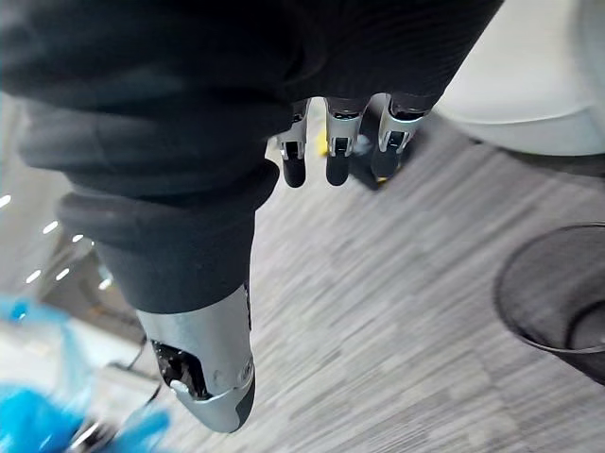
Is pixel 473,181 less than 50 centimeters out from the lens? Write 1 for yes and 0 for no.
0
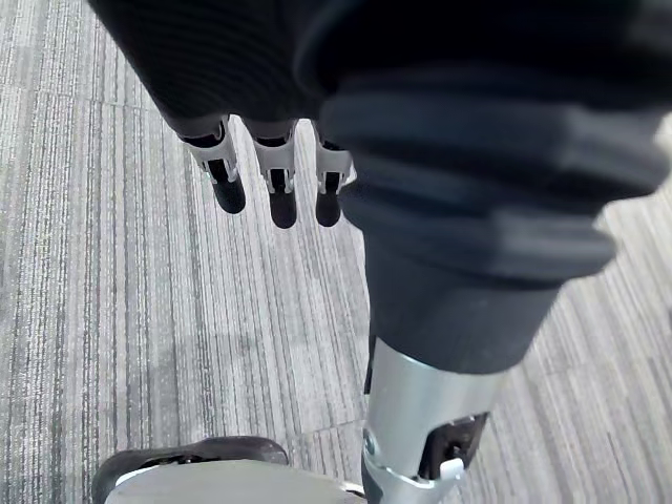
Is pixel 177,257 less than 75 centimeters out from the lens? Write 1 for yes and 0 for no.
1
